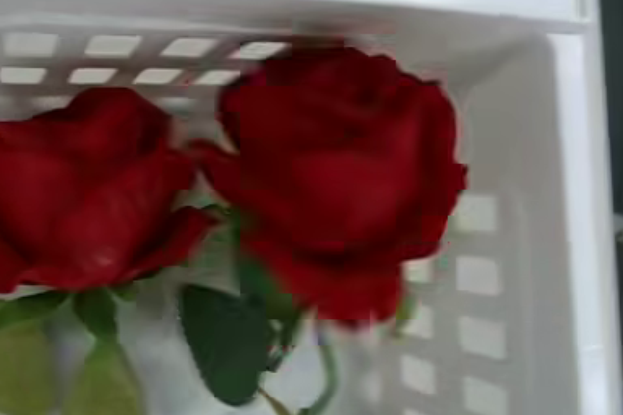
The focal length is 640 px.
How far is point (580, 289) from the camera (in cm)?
22.2
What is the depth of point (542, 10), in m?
0.21
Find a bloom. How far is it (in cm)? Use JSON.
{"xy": [103, 187], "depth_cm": 19.8}
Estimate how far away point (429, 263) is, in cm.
28.1
